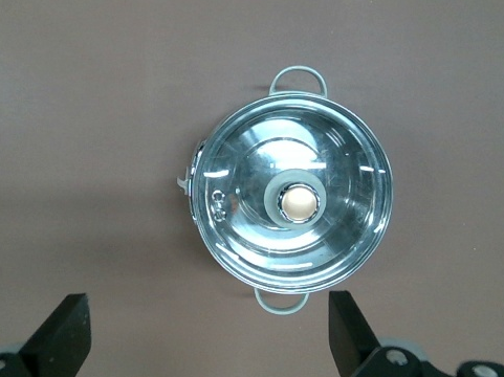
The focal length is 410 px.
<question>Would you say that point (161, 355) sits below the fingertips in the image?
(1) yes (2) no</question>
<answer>(1) yes</answer>
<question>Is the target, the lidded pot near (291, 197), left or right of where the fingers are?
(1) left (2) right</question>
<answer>(2) right</answer>
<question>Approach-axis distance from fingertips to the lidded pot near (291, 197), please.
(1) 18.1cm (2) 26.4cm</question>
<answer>(2) 26.4cm</answer>
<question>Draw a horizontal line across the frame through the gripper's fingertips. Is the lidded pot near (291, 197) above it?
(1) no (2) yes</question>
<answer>(2) yes</answer>
